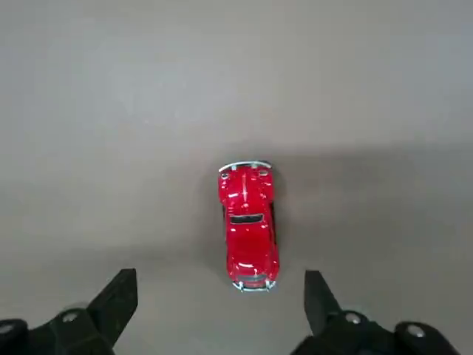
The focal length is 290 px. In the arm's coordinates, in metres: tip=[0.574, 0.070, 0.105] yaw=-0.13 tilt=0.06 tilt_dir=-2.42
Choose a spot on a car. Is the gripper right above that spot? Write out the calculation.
Car: at (247, 222)
Spot straight below the gripper: (233, 227)
Error right in the image ~ 0.012 m
Error up in the image ~ 0.005 m
Image right, in the arm's axes = (cos(yaw), sin(yaw)) = (cos(-0.13), sin(-0.13)) = (0.992, -0.130)
Image up, in the arm's axes = (-sin(yaw), cos(yaw)) = (0.130, 0.992)
Move = error right * image right + error up * image up = 0.012 * (0.992, -0.130) + 0.005 * (0.130, 0.992) = (0.013, 0.003) m
New position = tip + move = (0.574, 0.070) + (0.013, 0.003) = (0.587, 0.073) m
Distance to move = sqrt(0.013**2 + 0.003**2) = 0.013 m
Lined up (within 0.02 m)? 0.013 < 0.02, so yes
